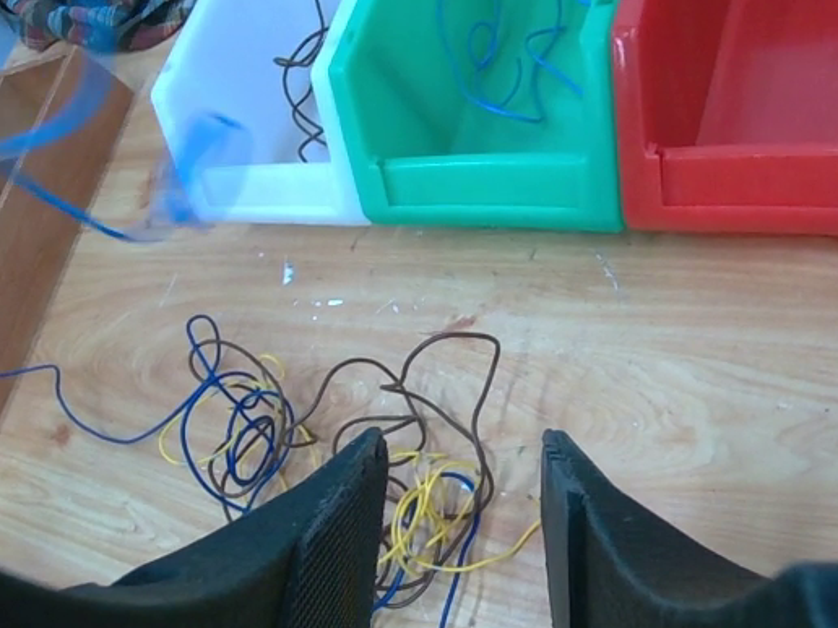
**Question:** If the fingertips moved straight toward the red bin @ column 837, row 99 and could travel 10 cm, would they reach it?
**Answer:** Nope.

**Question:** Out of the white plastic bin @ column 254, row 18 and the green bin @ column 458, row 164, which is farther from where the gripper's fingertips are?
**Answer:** The white plastic bin.

